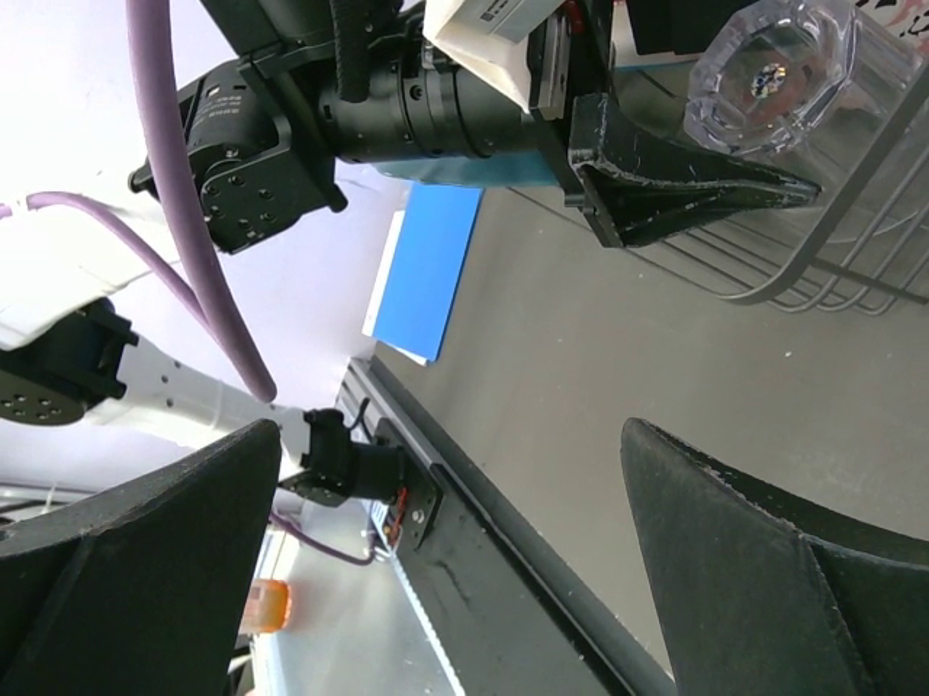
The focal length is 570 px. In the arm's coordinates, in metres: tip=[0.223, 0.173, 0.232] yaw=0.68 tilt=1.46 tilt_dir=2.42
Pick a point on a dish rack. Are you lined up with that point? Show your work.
Dish rack: at (860, 260)
Spot straight below the gripper: (864, 524)
Gap right in the picture ≈ 0.040 m
Gap up in the picture ≈ 0.122 m
Picture right, in the arm's axes = (cos(yaw), sin(yaw)) = (cos(0.68), sin(0.68)) = (0.778, 0.629)
Picture up, in the arm's axes = (-sin(yaw), cos(yaw)) = (-0.629, 0.778)
Move = gap right × picture right + gap up × picture up = 0.040 × (0.778, 0.629) + 0.122 × (-0.629, 0.778) = (-0.046, 0.120) m
Goal = tip + move = (0.223, 0.173) + (-0.046, 0.120) = (0.177, 0.293) m
Length of the move = √((-0.046)² + 0.120²) = 0.129 m
Lined up (within 0.02 m)? 0.129 ≥ 0.02, so no
